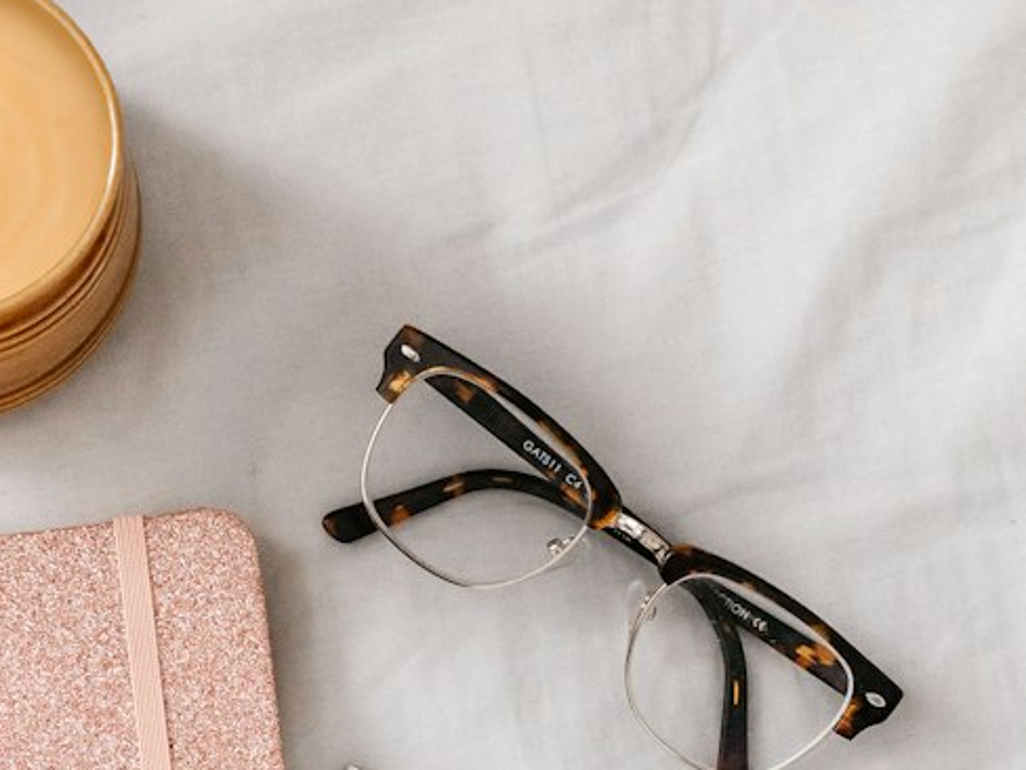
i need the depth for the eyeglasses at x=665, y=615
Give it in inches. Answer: 30 inches
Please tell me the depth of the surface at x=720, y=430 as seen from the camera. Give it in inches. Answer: 30 inches
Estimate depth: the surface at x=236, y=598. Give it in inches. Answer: 30 inches
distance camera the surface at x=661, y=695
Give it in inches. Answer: 31 inches
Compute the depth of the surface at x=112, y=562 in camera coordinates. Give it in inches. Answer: 30 inches
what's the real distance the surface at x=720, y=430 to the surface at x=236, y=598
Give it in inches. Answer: 5 inches
